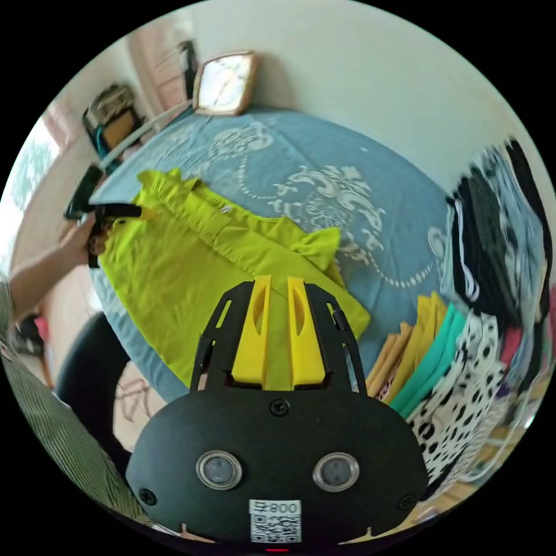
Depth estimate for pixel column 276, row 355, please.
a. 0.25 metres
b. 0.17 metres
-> a
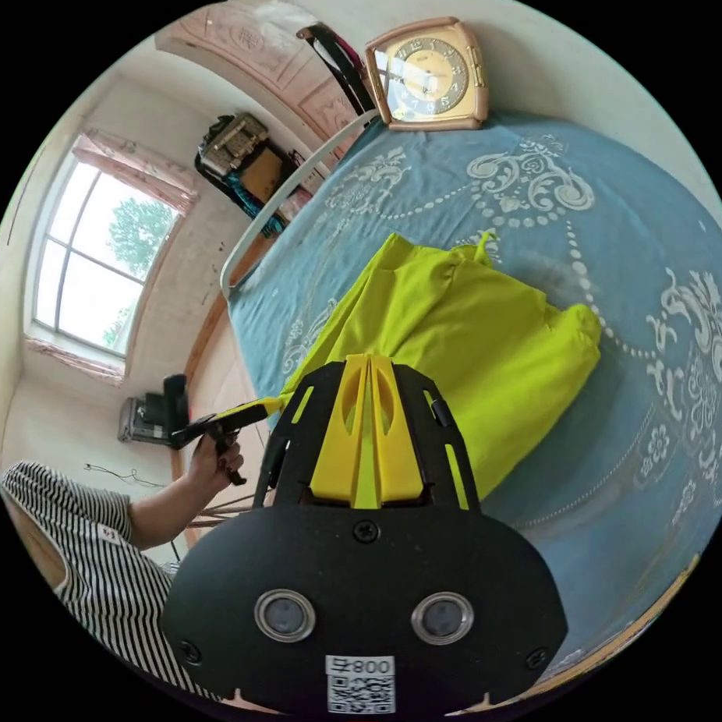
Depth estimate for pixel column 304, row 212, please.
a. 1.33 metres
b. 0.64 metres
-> b
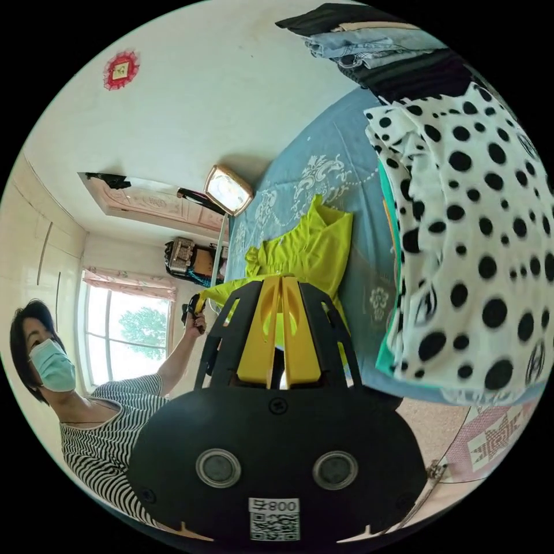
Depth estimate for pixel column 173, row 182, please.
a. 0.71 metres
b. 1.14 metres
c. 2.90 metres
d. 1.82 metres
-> b
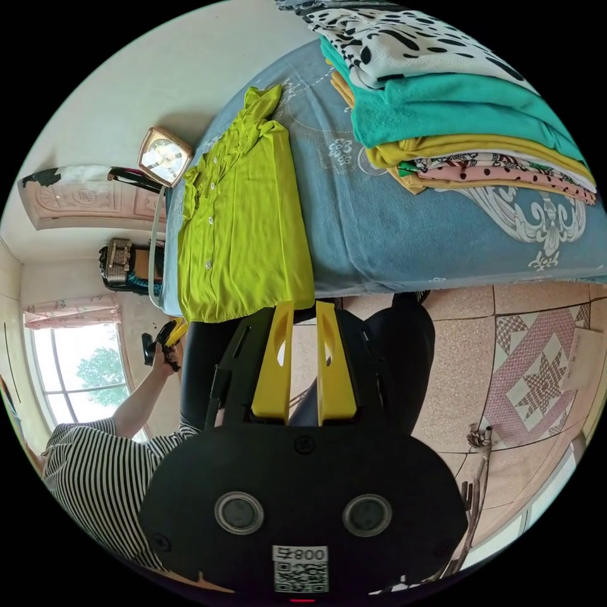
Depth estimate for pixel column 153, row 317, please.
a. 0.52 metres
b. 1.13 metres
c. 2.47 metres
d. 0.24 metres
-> c
